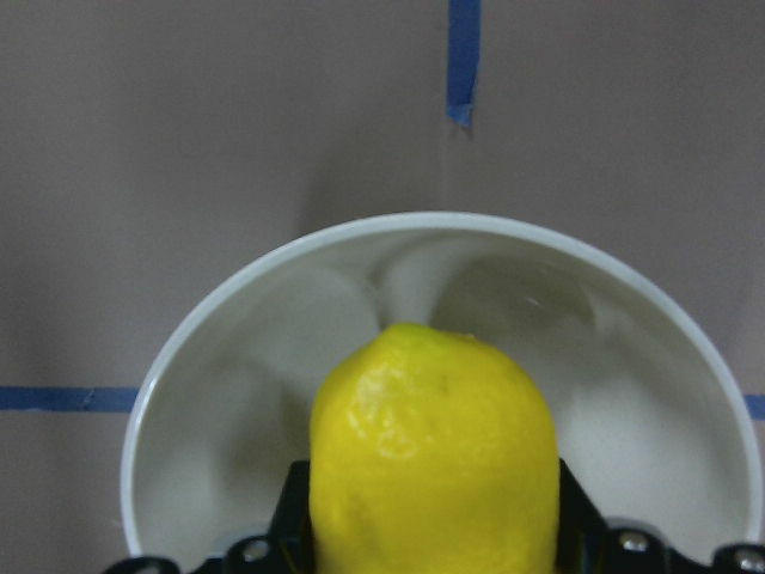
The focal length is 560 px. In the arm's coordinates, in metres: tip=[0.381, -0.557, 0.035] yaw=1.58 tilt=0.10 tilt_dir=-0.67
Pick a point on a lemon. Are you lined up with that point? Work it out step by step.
Lemon: at (434, 453)
Where the gripper would land: (425, 487)
Offset right in the picture ≈ 0.002 m
Offset up in the picture ≈ 0.024 m
Picture right, in the arm's axes = (cos(yaw), sin(yaw)) = (cos(1.58), sin(1.58)) = (-0.009, 1.000)
Picture up, in the arm's axes = (-sin(yaw), cos(yaw)) = (-1.000, -0.009)
Move = offset right × picture right + offset up × picture up = 0.002 × (-0.009, 1.000) + 0.024 × (-1.000, -0.009) = (-0.024, 0.002) m
Target = tip + move = (0.381, -0.557) + (-0.024, 0.002) = (0.357, -0.555) m
Length of the move = √((-0.024)² + 0.002²) = 0.024 m
Lined up (within 0.02 m)? 0.024 ≥ 0.02, so no
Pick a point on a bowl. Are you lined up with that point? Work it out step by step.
Bowl: at (654, 425)
Where the gripper would land: (425, 487)
Offset right in the picture ≈ 0.073 m
Offset up in the picture ≈ 0.008 m
Picture right, in the arm's axes = (cos(yaw), sin(yaw)) = (cos(1.58), sin(1.58)) = (-0.009, 1.000)
Picture up, in the arm's axes = (-sin(yaw), cos(yaw)) = (-1.000, -0.009)
Move = offset right × picture right + offset up × picture up = 0.073 × (-0.009, 1.000) + 0.008 × (-1.000, -0.009) = (-0.009, 0.073) m
Target = tip + move = (0.381, -0.557) + (-0.009, 0.073) = (0.372, -0.484) m
Length of the move = √((-0.009)² + 0.073²) = 0.074 m
Lined up (within 0.02 m)? 0.074 ≥ 0.02, so no
